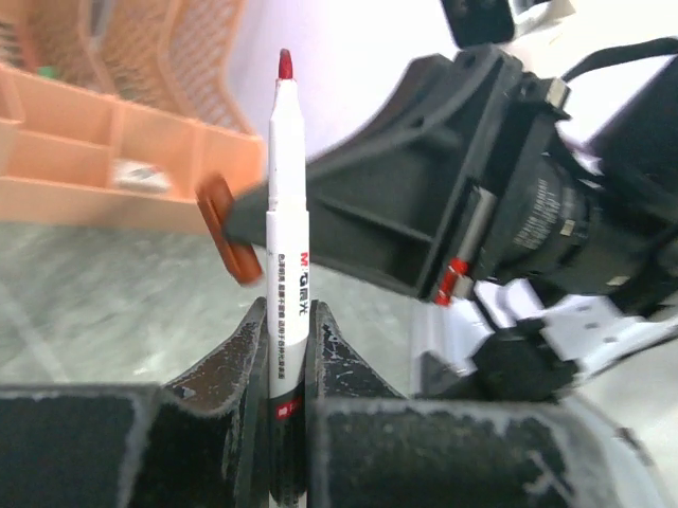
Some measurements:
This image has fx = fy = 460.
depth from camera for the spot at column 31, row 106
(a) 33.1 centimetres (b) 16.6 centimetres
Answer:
a
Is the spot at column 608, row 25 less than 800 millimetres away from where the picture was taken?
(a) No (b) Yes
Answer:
b
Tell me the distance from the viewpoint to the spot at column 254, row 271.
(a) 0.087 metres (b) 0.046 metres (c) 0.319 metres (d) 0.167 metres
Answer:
d
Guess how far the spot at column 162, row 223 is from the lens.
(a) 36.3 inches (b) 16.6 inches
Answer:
b
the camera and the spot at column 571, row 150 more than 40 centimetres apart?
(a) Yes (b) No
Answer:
b
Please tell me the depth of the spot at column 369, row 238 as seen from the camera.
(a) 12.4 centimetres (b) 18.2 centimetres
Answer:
b
